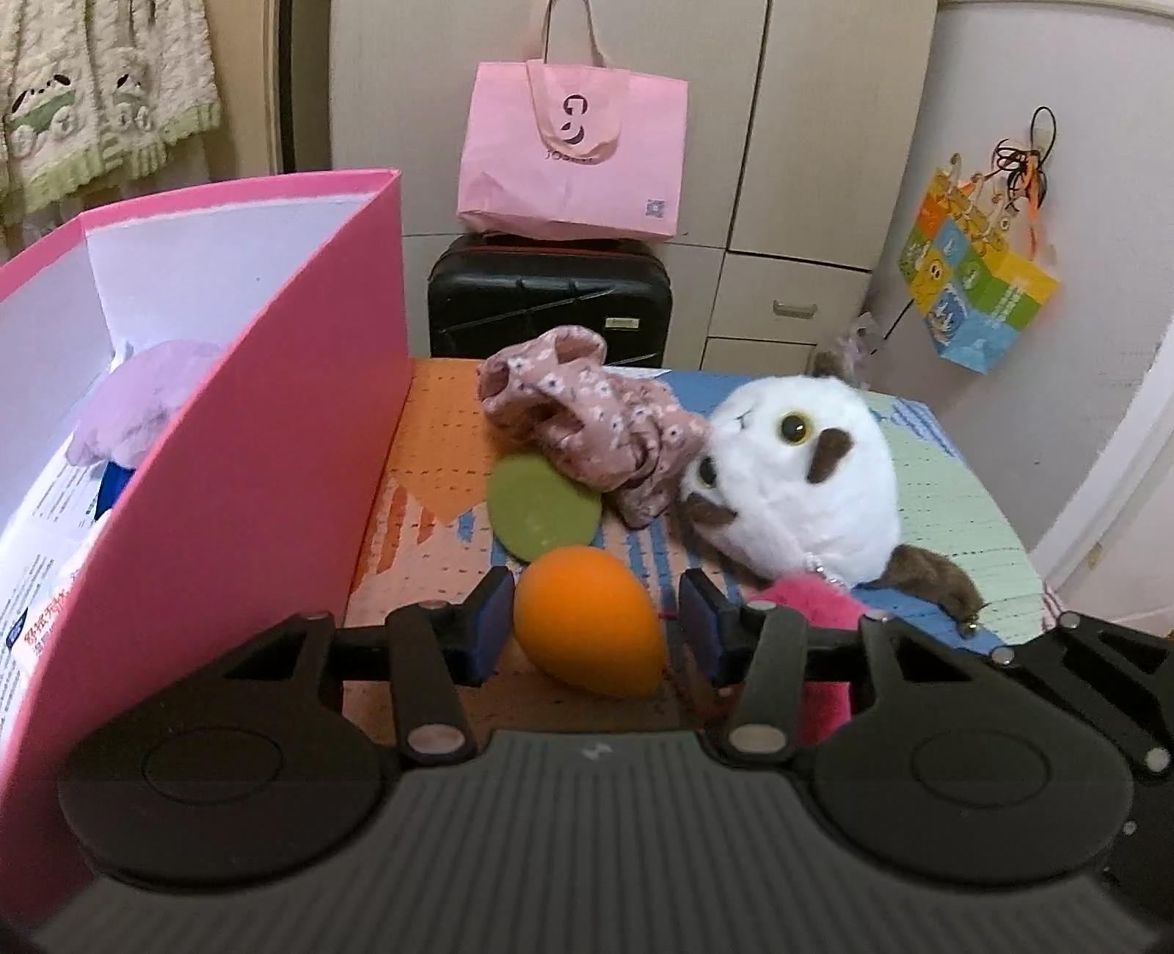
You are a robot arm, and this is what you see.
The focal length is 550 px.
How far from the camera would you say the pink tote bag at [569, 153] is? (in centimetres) 68.7 cm.
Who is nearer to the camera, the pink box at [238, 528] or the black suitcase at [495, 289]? The pink box.
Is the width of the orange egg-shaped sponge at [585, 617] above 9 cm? No.
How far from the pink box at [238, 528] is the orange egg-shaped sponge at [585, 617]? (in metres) 0.085 m.
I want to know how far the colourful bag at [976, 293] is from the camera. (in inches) 22.6 in.
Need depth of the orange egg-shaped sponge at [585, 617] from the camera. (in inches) 5.3 in.
